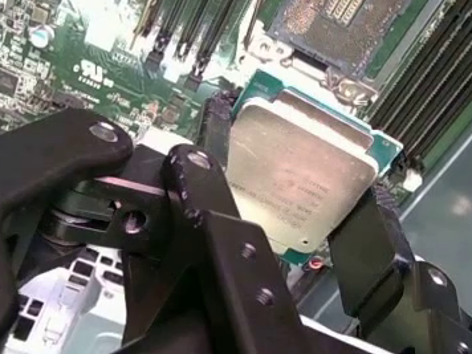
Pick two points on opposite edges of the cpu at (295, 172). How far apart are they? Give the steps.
True span ≈ 4.2 cm
Edge pixels: (230, 134), (353, 207)
Span in pixels = √((353 - 230)² + (207 - 134)²) = 143 px
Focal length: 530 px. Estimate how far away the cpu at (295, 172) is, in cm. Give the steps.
Distance = focal length · true span / span in pixels = 530 · 4.2 / 143 = 15.6 cm
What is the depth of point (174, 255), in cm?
9.8
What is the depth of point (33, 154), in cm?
9.0
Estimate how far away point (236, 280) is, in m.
0.080
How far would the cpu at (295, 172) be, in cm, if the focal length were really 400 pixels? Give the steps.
Distance = focal length · true span / span in pixels = 400 · 4.2 / 143 = 11.7 cm
